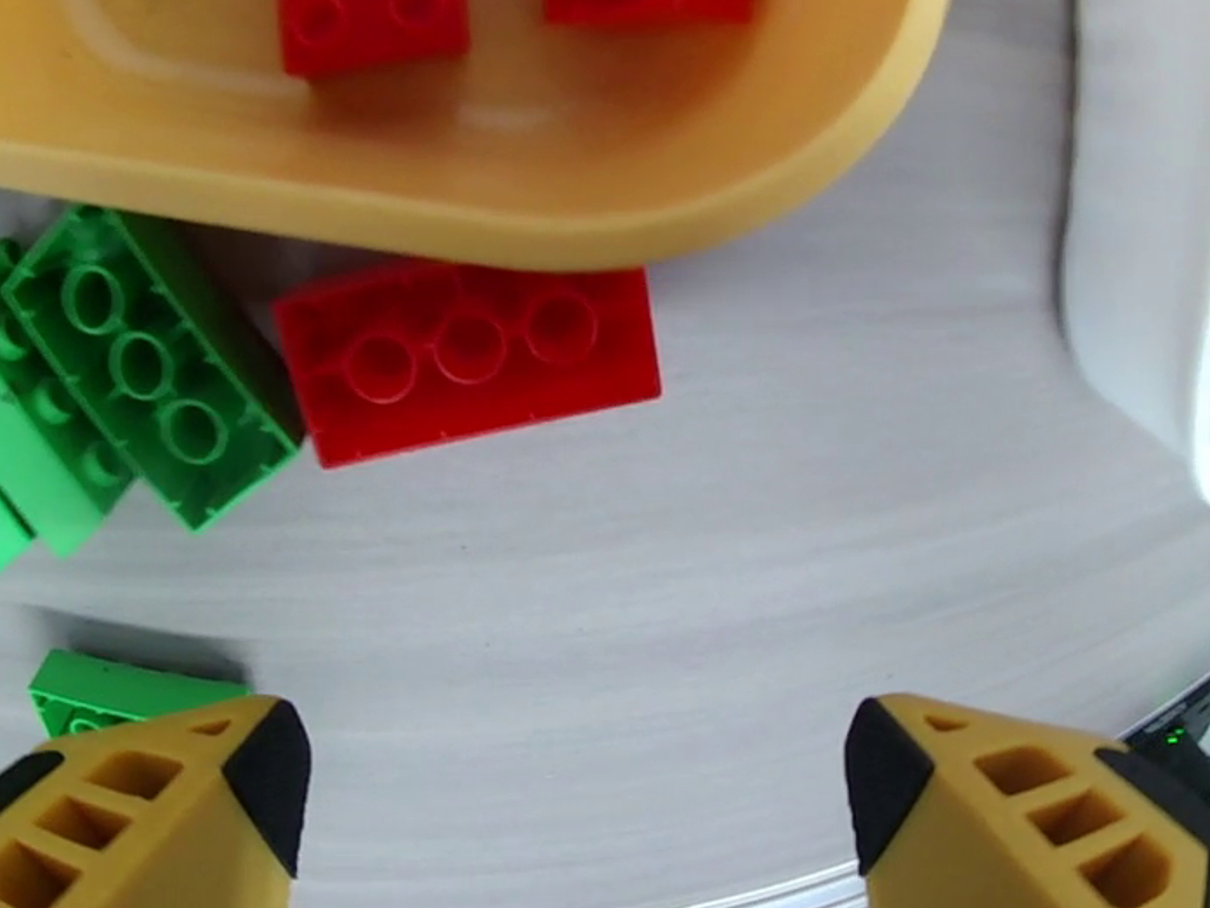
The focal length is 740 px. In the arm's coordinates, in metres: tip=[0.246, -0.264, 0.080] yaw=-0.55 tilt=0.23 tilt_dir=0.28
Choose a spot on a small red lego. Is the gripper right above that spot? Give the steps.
Small red lego: pixel (408, 356)
Spot straight below the gripper: (510, 516)
Error right in the picture ≈ -0.019 m
Error up in the picture ≈ 0.043 m
Picture right, in the arm's axes = (cos(yaw), sin(yaw)) = (cos(-0.55), sin(-0.55)) = (0.853, -0.523)
Picture up, in the arm's axes = (-sin(yaw), cos(yaw)) = (0.523, 0.853)
Move = error right × picture right + error up × picture up = -0.019 × (0.853, -0.523) + 0.043 × (0.523, 0.853) = (0.006, 0.047) m
Target = tip + move = (0.246, -0.264) + (0.006, 0.047) = (0.252, -0.217) m
Length of the move = √(0.006² + 0.047²) = 0.047 m
Lined up (within 0.02 m)? 0.047 ≥ 0.02, so no
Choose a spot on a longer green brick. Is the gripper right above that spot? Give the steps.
Longer green brick: pixel (32, 436)
Spot straight below the gripper: (510, 516)
Error right in the picture ≈ -0.094 m
Error up in the picture ≈ 0.034 m
Picture right, in the arm's axes = (cos(yaw), sin(yaw)) = (cos(-0.55), sin(-0.55)) = (0.853, -0.523)
Picture up, in the arm's axes = (-sin(yaw), cos(yaw)) = (0.523, 0.853)
Move = error right × picture right + error up × picture up = -0.094 × (0.853, -0.523) + 0.034 × (0.523, 0.853) = (-0.062, 0.078) m
Target = tip + move = (0.246, -0.264) + (-0.062, 0.078) = (0.184, -0.186) m
Length of the move = √((-0.062)² + 0.078²) = 0.100 m
Lined up (within 0.02 m)? 0.100 ≥ 0.02, so no
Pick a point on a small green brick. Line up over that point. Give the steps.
Small green brick: pixel (80, 693)
Spot straight below the gripper: (510, 516)
Error right in the picture ≈ -0.115 m
Error up in the picture ≈ -0.041 m
Picture right, in the arm's axes = (cos(yaw), sin(yaw)) = (cos(-0.55), sin(-0.55)) = (0.853, -0.523)
Picture up, in the arm's axes = (-sin(yaw), cos(yaw)) = (0.523, 0.853)
Move = error right × picture right + error up × picture up = -0.115 × (0.853, -0.523) + (-0.041) × (0.523, 0.853) = (-0.120, 0.025) m
Target = tip + move = (0.246, -0.264) + (-0.120, 0.025) = (0.126, -0.239) m
Length of the move = √((-0.120)² + 0.025²) = 0.123 m
Lined up before the move (within 0.02 m)? 0.123 ≥ 0.02, so no
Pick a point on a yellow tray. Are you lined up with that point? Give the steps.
Yellow tray: pixel (75, 44)
Spot straight below the gripper: (510, 516)
Error right in the picture ≈ -0.086 m
Error up in the picture ≈ 0.107 m
Picture right, in the arm's axes = (cos(yaw), sin(yaw)) = (cos(-0.55), sin(-0.55)) = (0.853, -0.523)
Picture up, in the arm's axes = (-sin(yaw), cos(yaw)) = (0.523, 0.853)
Move = error right × picture right + error up × picture up = -0.086 × (0.853, -0.523) + 0.107 × (0.523, 0.853) = (-0.017, 0.136) m
Target = tip + move = (0.246, -0.264) + (-0.017, 0.136) = (0.229, -0.128) m
Length of the move = √((-0.017)² + 0.136²) = 0.137 m
Lined up (within 0.02 m)? 0.137 ≥ 0.02, so no
